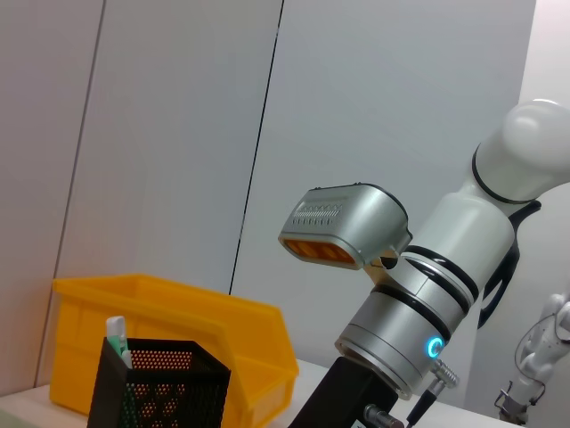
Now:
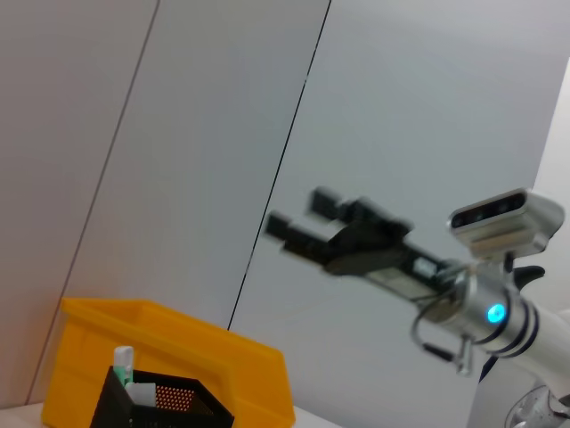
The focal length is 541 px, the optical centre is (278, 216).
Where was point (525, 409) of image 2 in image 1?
[534, 341]
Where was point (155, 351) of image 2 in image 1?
[151, 320]
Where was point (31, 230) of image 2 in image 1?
[12, 216]
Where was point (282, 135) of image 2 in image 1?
[260, 96]
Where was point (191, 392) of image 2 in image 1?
[189, 354]
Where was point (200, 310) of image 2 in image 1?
[198, 279]
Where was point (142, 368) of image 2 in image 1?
[139, 336]
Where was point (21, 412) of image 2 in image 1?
[30, 394]
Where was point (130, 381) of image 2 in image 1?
[125, 349]
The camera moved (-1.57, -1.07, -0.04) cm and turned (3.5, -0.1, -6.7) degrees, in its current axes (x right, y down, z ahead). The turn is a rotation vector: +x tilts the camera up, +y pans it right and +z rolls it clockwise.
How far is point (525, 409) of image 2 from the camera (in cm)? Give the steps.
Same point in image 1: (534, 341)
Lens distortion: small
Corrected for the turn = (534, 341) rotated by (-3.5, 0.1, 6.7) degrees = (521, 406)
Shift in x = 521 - 525 = -4 px, too small to triangulate
Depth by eye: about 184.2 cm
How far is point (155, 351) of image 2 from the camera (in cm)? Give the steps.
Same point in image 1: (151, 320)
Lens distortion: small
Corrected for the turn = (151, 320) rotated by (-3.5, 0.1, 6.7) degrees = (137, 339)
Shift in x = 137 - 155 = -18 px
Pixels from centre = 137 - 278 = -141 px
Depth = (focal length * move right - pixels from centre * move ahead) / shift = (541 * (-1.57) - (-141) * (-0.04)) / (-18) = (-849.37 - 5.64) / (-18) = -855.01 / (-18) = 47.5 cm
